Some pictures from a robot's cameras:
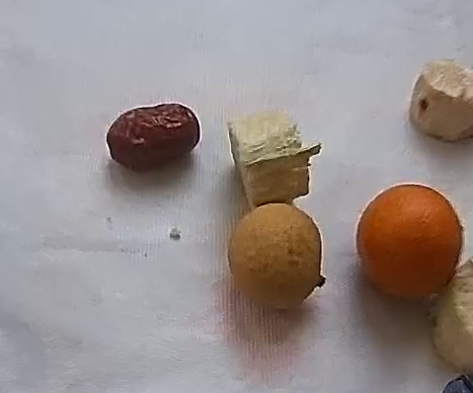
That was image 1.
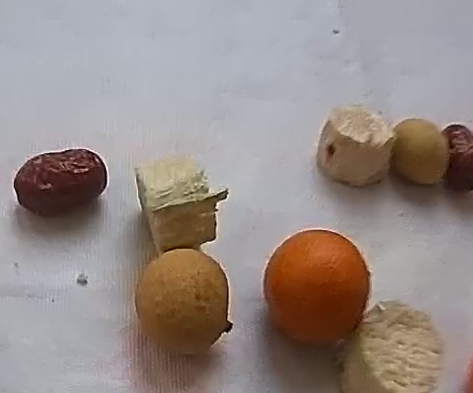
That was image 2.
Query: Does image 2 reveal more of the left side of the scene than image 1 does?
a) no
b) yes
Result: a
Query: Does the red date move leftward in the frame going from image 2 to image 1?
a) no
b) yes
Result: a
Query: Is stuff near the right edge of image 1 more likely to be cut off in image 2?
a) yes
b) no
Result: b
